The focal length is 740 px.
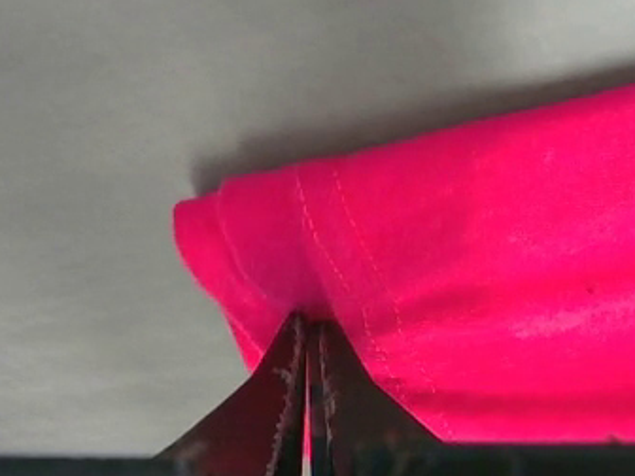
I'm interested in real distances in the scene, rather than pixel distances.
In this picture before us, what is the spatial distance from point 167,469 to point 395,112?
0.315ft

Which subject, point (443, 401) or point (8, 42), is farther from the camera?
point (443, 401)

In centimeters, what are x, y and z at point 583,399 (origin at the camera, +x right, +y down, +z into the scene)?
(5.6, 3.4, 15.4)

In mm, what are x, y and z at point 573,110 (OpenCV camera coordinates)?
(44, -22, 127)

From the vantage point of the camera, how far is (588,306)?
0.143m

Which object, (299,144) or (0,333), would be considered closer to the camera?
(299,144)

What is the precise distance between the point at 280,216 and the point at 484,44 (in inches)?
1.92

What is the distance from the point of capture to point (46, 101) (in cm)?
13.5

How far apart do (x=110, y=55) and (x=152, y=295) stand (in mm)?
52

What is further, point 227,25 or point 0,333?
point 0,333

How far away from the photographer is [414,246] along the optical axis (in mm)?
141

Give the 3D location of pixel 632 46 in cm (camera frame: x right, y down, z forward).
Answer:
(4.7, -2.9, 10.9)

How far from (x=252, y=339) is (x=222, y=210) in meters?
0.030

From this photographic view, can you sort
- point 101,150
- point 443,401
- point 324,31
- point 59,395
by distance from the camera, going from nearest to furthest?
point 324,31 < point 101,150 < point 443,401 < point 59,395

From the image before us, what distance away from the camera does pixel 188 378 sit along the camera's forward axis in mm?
169

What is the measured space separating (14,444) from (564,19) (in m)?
0.170

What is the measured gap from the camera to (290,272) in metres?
0.147

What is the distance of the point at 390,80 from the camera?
0.392 ft

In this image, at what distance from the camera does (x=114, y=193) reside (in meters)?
0.143

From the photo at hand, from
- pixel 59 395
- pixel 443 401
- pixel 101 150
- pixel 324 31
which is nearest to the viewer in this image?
pixel 324 31

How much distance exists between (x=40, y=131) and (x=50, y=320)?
0.048 metres

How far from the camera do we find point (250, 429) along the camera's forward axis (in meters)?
0.089

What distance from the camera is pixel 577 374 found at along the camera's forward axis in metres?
0.152
